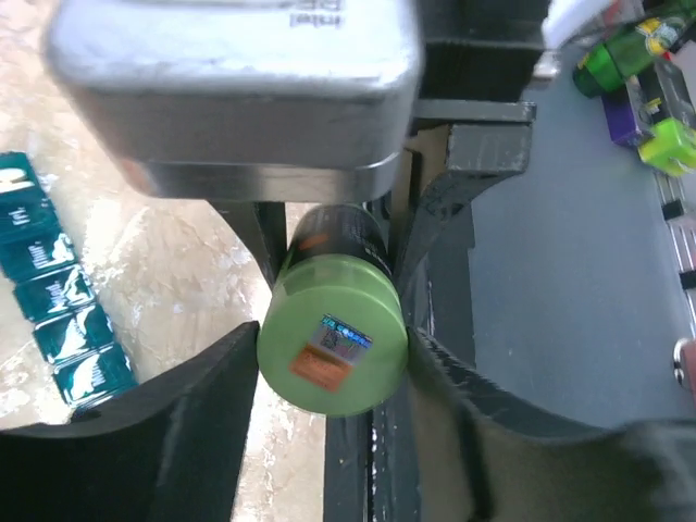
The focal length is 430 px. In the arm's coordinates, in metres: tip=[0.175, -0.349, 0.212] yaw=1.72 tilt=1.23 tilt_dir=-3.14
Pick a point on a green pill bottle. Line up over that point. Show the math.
Green pill bottle: at (332, 345)
Spot straight below the gripper: (331, 334)
Gap right in the picture ≈ -0.004 m
Gap up in the picture ≈ -0.005 m
Picture right, in the arm's axes = (cos(yaw), sin(yaw)) = (cos(1.72), sin(1.72)) = (-0.149, 0.989)
Picture up, in the arm's axes = (-sin(yaw), cos(yaw)) = (-0.989, -0.149)
Move = gap right · picture right + gap up · picture up = -0.004 · (-0.149, 0.989) + (-0.005) · (-0.989, -0.149) = (0.006, -0.003) m
Target = tip + move = (0.175, -0.349) + (0.006, -0.003) = (0.181, -0.352) m
Distance to move = √(0.006² + (-0.003)²) = 0.007 m
Lined up to begin with (within 0.02 m)? 0.007 < 0.02, so yes
